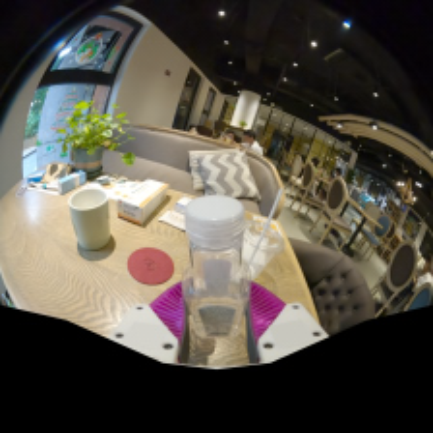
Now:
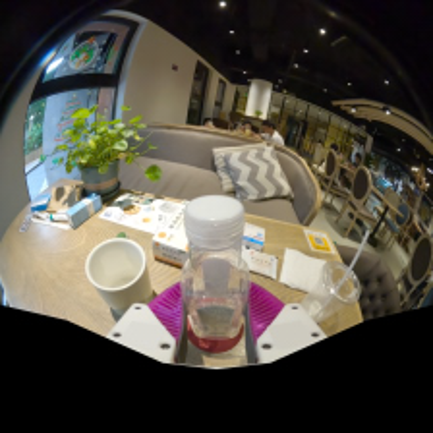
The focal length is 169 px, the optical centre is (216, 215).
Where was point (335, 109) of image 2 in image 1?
[321, 124]
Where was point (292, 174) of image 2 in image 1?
[261, 178]
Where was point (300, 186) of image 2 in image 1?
[267, 189]
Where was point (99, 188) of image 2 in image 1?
[86, 167]
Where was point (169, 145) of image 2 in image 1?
[150, 145]
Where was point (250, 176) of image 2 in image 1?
[219, 177]
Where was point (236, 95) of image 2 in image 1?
[225, 105]
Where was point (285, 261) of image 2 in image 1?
hidden
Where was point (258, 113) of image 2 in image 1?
[242, 123]
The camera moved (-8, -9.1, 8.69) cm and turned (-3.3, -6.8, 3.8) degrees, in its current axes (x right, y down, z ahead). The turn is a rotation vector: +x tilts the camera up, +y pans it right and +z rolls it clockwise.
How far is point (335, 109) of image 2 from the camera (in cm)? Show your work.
In image 1: (321, 124)
Lens distortion: too large to triangulate
Estimated depth: about 366.0 cm
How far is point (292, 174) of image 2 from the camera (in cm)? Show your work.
In image 1: (261, 178)
Lens distortion: too large to triangulate
Estimated depth: about 111.9 cm
